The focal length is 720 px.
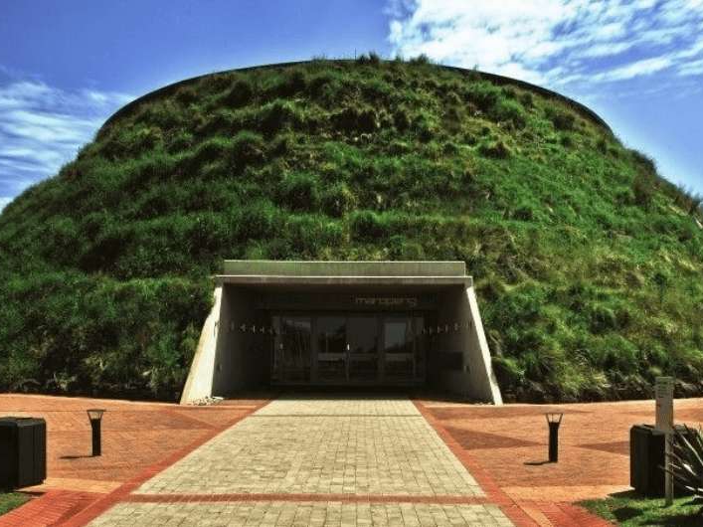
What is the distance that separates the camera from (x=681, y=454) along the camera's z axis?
7723mm

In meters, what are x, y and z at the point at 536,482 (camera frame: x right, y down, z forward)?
(2.31, 2.74, 9.00)

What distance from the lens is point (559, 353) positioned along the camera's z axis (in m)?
21.2

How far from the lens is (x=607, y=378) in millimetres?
21023

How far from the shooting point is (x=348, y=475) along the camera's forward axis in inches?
356

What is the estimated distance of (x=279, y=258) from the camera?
2628 centimetres

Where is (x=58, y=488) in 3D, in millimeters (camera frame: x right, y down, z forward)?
(-3345, 2568, 8128)

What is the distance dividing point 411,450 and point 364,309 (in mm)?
16324

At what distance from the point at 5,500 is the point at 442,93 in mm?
34961

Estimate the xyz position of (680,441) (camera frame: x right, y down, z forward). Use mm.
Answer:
(3655, 1982, 8010)

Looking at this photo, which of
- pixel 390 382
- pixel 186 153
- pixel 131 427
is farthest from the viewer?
pixel 186 153

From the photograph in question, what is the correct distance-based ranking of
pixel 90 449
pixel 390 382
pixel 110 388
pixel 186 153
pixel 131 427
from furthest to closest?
1. pixel 186 153
2. pixel 390 382
3. pixel 110 388
4. pixel 131 427
5. pixel 90 449

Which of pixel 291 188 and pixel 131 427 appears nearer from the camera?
pixel 131 427

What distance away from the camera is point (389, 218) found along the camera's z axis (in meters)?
28.6

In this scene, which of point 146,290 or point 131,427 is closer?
point 131,427

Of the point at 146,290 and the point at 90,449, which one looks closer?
the point at 90,449

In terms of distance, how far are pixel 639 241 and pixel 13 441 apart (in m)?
28.4

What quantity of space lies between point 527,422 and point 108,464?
9.03m

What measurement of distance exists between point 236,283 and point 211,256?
4072 millimetres

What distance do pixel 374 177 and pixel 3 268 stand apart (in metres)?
15.8

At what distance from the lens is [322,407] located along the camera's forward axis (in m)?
18.7

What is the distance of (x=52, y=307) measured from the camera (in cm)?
2416

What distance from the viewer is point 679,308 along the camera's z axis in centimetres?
2552
